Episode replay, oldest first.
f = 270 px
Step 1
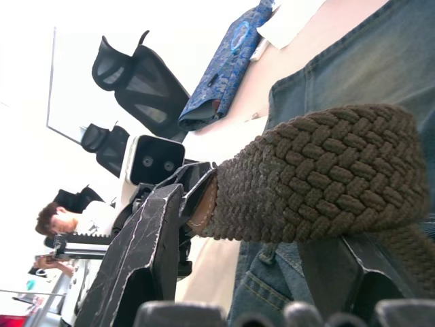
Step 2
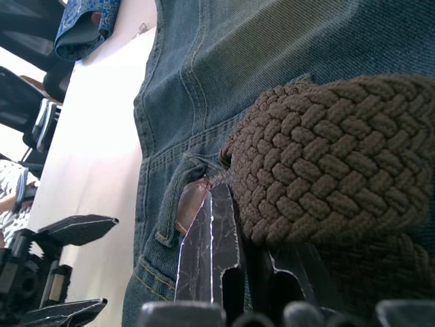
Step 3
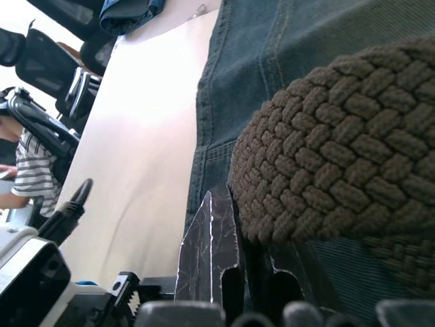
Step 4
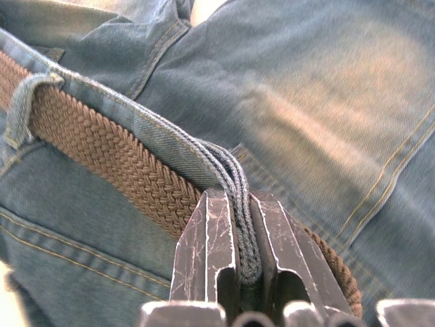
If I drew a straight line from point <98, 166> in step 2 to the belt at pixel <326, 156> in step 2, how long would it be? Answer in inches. Approx. 14.1 inches.
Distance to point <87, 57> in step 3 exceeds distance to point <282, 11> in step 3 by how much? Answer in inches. Approx. 30.8 inches.
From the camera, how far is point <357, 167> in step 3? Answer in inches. Approx. 2.1 inches.
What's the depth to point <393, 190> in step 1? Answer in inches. Approx. 2.6 inches.
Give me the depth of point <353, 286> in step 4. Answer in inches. Approx. 3.4 inches.
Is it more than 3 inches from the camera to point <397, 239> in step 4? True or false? True.
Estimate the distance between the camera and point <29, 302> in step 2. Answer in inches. Approx. 7.7 inches.
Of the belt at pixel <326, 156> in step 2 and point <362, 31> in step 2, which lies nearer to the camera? The belt at pixel <326, 156> in step 2.
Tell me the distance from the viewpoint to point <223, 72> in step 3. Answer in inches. Approx. 9.0 inches.
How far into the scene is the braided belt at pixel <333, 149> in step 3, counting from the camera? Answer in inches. Approx. 2.2 inches.
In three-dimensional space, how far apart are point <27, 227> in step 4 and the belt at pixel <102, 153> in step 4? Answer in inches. Approx. 2.5 inches.
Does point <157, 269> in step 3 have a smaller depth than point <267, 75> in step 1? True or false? True.
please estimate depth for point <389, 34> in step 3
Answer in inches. Approx. 5.4 inches.
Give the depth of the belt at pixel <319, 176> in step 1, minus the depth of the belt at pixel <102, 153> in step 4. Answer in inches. -2.3 inches.
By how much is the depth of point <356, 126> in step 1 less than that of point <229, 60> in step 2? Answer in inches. 4.9 inches.
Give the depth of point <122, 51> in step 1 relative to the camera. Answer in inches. Approx. 41.6 inches.
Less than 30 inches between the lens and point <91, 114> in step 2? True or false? True.
